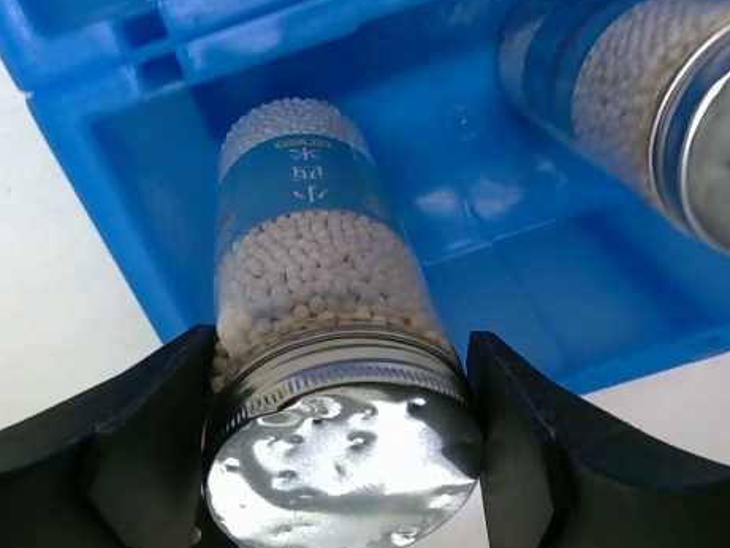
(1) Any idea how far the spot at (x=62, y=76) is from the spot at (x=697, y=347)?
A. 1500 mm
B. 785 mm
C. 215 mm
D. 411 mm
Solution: C
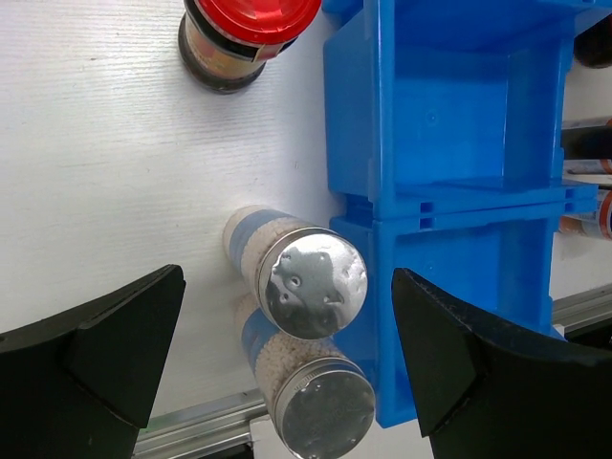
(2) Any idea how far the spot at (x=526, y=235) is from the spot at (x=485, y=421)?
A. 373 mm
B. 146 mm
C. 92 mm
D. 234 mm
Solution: A
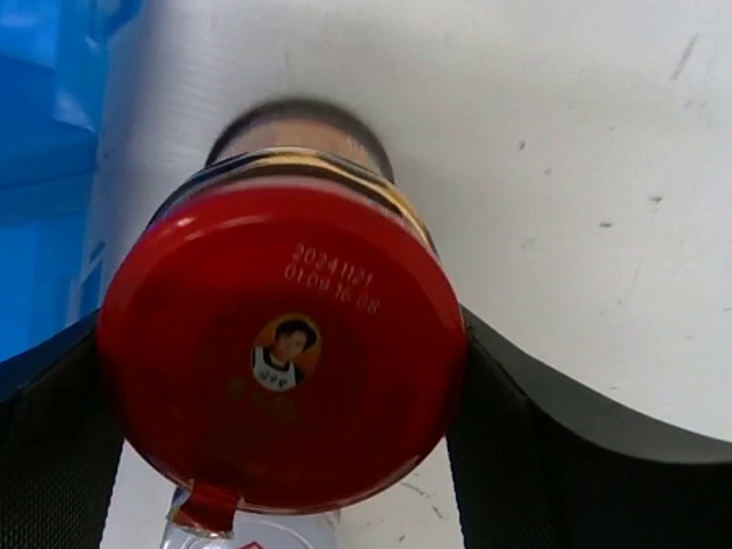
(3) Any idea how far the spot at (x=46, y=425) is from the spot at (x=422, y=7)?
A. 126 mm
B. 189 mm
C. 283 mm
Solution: B
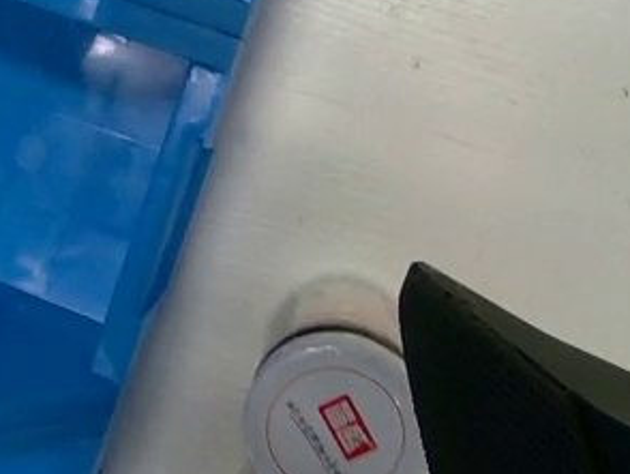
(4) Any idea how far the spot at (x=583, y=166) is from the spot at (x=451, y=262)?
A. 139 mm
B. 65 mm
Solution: B
